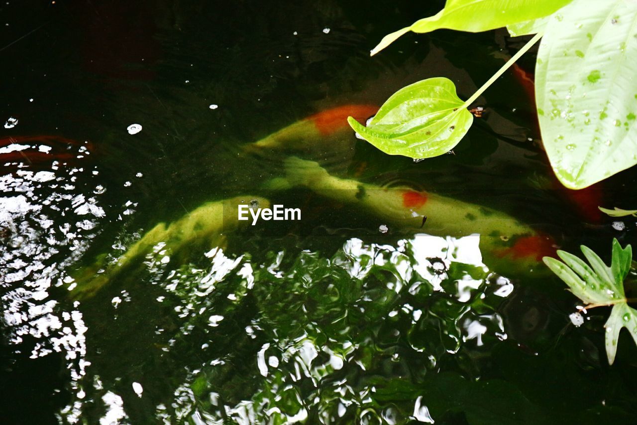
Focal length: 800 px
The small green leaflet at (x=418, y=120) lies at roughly 0.969 m from the camera.
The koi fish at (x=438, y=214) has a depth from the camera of 1.038 m.
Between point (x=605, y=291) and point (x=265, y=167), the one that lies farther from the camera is point (x=265, y=167).
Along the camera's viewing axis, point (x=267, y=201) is 1.056 m out.
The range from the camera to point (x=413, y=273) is 1.000 m.
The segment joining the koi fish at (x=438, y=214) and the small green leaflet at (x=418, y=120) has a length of 0.137 m.
